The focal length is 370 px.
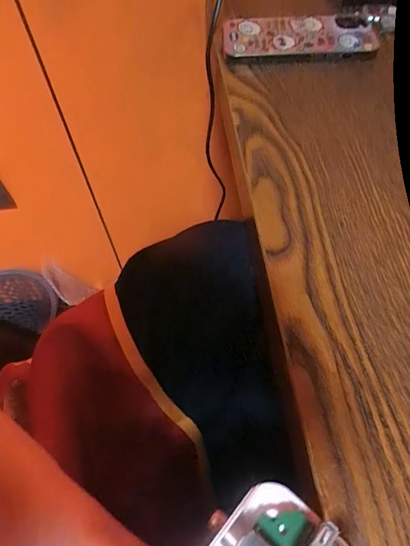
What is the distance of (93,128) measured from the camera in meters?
0.603

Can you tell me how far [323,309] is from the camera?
0.206 m

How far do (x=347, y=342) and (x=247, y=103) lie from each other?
20.9 centimetres

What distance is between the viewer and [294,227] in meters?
0.240

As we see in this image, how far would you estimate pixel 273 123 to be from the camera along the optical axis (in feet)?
0.948

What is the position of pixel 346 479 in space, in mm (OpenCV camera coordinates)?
(62, 91, 165)

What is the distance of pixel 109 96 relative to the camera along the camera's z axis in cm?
50.3

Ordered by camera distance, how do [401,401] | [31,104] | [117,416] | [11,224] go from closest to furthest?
[401,401], [117,416], [31,104], [11,224]

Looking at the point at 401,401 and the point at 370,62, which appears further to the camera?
the point at 370,62

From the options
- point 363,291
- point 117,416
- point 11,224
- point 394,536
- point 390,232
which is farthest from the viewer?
point 11,224

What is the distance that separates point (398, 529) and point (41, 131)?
0.640 m

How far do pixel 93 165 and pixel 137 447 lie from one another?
0.558 m

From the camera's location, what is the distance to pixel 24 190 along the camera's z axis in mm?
742

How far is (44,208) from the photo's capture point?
79.9 centimetres

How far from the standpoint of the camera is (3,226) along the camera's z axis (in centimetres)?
81.2

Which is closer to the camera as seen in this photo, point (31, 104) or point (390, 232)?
point (390, 232)

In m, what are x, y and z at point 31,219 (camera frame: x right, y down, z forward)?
(-0.377, -0.117, 0.813)

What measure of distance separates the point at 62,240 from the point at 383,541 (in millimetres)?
864

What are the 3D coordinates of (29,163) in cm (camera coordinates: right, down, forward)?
(-31.6, -19.8, 67.6)

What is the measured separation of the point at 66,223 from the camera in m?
0.847

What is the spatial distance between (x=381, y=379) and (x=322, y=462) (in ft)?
0.167

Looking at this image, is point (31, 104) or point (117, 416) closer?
point (117, 416)

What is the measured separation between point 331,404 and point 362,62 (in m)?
0.286
